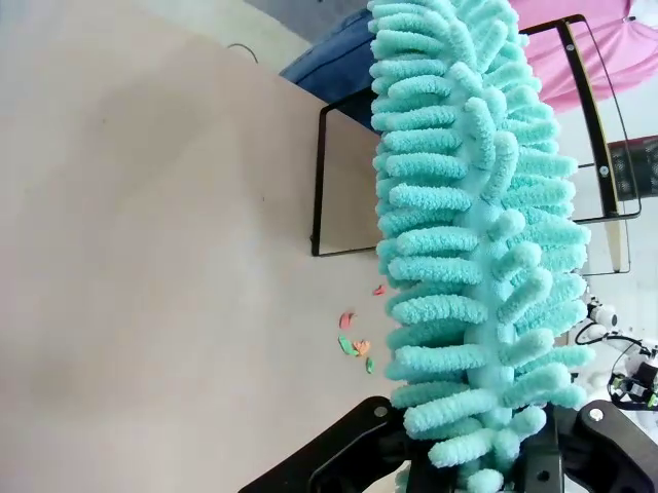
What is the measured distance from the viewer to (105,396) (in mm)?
298

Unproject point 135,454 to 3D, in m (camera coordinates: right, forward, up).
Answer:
(-0.210, 0.313, -0.197)

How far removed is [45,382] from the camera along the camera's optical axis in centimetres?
23.9

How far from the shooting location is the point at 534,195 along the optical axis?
106mm

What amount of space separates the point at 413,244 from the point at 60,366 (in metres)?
0.322

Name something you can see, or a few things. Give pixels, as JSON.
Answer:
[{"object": "teal duster", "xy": [468, 257]}]

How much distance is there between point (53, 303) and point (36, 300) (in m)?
0.019

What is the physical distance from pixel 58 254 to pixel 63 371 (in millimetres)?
106

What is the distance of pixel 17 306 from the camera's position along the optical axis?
0.227 m

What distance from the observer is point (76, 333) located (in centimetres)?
28.2

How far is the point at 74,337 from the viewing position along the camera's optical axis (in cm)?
27.9

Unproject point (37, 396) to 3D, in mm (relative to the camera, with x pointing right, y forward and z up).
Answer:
(-254, 228, -111)

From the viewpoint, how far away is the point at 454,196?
107mm

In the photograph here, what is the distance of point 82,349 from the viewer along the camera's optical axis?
0.936 feet

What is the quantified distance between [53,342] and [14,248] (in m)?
0.090
